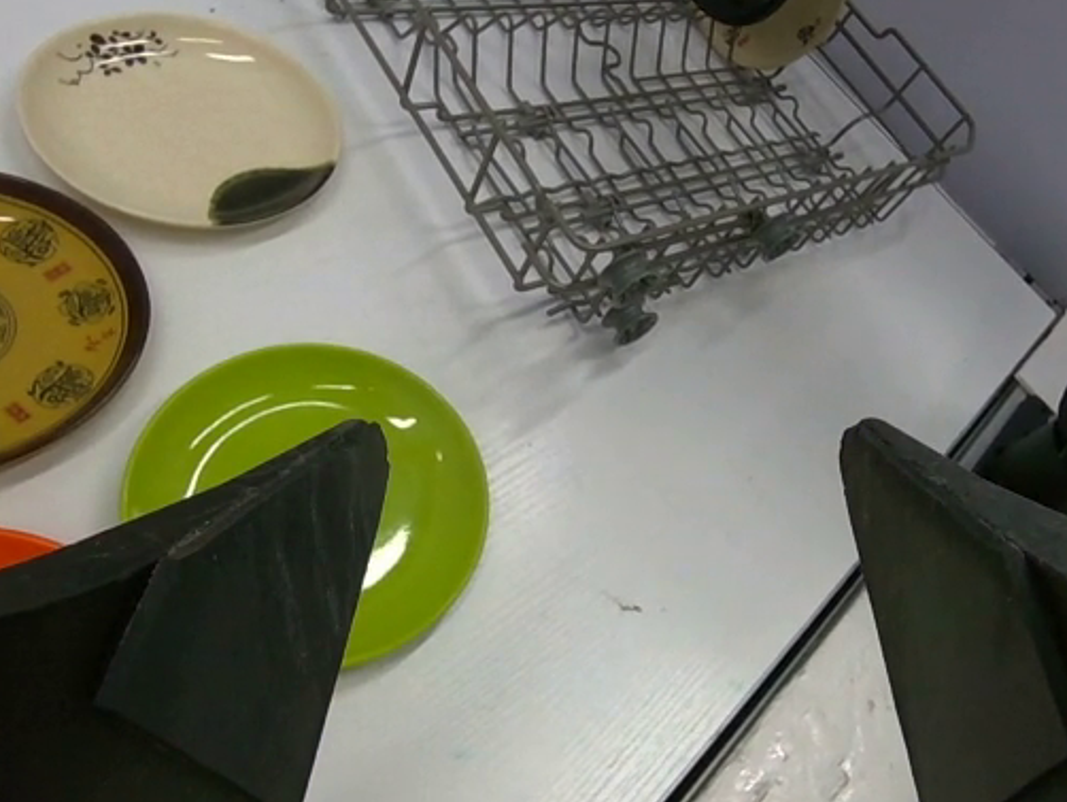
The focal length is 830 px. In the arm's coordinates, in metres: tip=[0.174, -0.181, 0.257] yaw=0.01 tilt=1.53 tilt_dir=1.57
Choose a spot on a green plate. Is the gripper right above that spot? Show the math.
Green plate: at (432, 479)
Going straight down, the gripper lands at: (366, 717)
Error right in the image ≈ 0.010 m
Error up in the image ≈ 0.105 m
Image right, in the arm's axes = (cos(yaw), sin(yaw)) = (cos(0.01), sin(0.01)) = (1.000, 0.010)
Image up, in the arm's axes = (-sin(yaw), cos(yaw)) = (-0.010, 1.000)
Move = error right * image right + error up * image up = 0.010 * (1.000, 0.010) + 0.105 * (-0.010, 1.000) = (0.009, 0.105) m
Goal = tip + move = (0.174, -0.181) + (0.009, 0.105) = (0.183, -0.076) m
Distance to move = sqrt(0.009^2 + 0.105^2) = 0.105 m
Lined up (within 0.02 m)? 0.105 >= 0.02, so no
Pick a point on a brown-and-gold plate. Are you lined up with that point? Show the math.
Brown-and-gold plate: at (24, 315)
Going straight down, the gripper lands at: (366, 717)
Error right in the image ≈ -0.174 m
Error up in the image ≈ 0.143 m
Image right, in the arm's axes = (cos(yaw), sin(yaw)) = (cos(0.01), sin(0.01)) = (1.000, 0.010)
Image up, in the arm's axes = (-sin(yaw), cos(yaw)) = (-0.010, 1.000)
Move = error right * image right + error up * image up = -0.174 * (1.000, 0.010) + 0.143 * (-0.010, 1.000) = (-0.175, 0.141) m
Goal = tip + move = (0.174, -0.181) + (-0.175, 0.141) = (-0.001, -0.040) m
Distance to move = sqrt((-0.175)^2 + 0.141^2) = 0.225 m
Lined up (within 0.02 m)? 0.225 >= 0.02, so no
